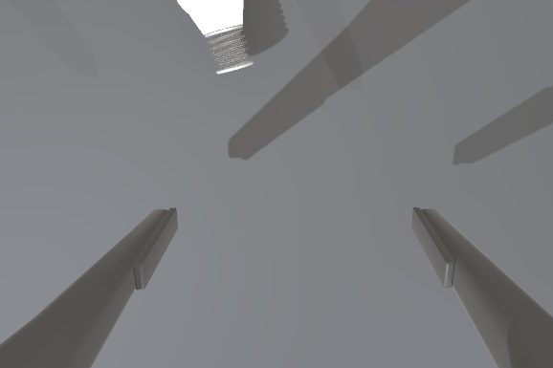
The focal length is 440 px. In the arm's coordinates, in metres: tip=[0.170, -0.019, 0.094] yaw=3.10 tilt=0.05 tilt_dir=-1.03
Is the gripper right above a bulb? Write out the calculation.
Bulb: at (213, 0)
Where the gripper would land: (297, 191)
Gap right in the picture ~ -0.026 m
Gap up in the picture ~ 0.073 m
Picture right, in the arm's axes = (cos(yaw), sin(yaw)) = (cos(3.10), sin(3.10)) = (-0.999, 0.042)
Picture up, in the arm's axes = (-sin(yaw), cos(yaw)) = (-0.042, -0.999)
Move = gap right * picture right + gap up * picture up = -0.026 * (-0.999, 0.042) + 0.073 * (-0.042, -0.999) = (0.023, -0.074) m
Target = tip + move = (0.170, -0.019) + (0.023, -0.074) = (0.193, -0.093) m
Length of the move = sqrt(0.023**2 + (-0.074)**2) = 0.077 m
Lined up (within 0.02 m)? 0.077 >= 0.02, so no
